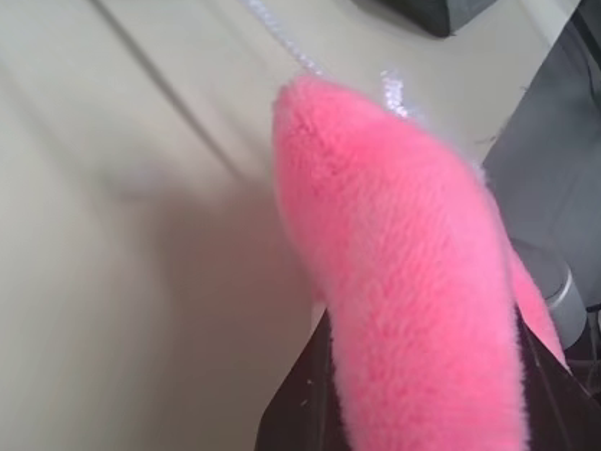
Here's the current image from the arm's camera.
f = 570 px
1. What's the distance to the spot at (9, 95) from the camera position? Report lengths in centimetres. Leave out the unit.
9.7
2. For this image, determine the depth of the spot at (345, 7). Report lengths in centimetres. Leave out the unit.
16.1
3. Which is farther from the spot the photo was taken from, the spot at (274, 434) or the spot at (159, 247)?
spot at (159, 247)
4. How far back from the lens is the spot at (71, 421)? Report lengths in centimetres. Leave out the unit.
8.4
5. 20 centimeters: is the spot at (166, 153) farther than that from the camera? Reply YES or NO.
NO.
6. From the spot at (159, 247), how far is the spot at (441, 275)? Report lengths in centimetres. Leave out the unit.
5.9
